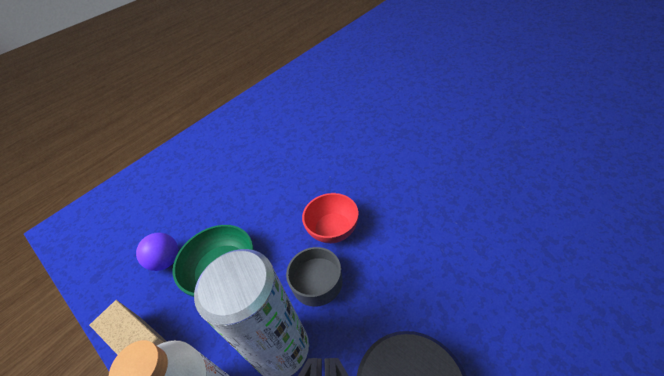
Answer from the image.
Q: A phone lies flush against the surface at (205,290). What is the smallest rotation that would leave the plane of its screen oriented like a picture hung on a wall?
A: 90°
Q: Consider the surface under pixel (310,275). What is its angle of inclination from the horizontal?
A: 0°
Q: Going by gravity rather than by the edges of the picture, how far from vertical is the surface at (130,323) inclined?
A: 90°
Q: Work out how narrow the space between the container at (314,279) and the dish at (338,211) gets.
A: 1.0 centimeters
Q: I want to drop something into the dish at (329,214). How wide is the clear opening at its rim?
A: 5.9 centimeters
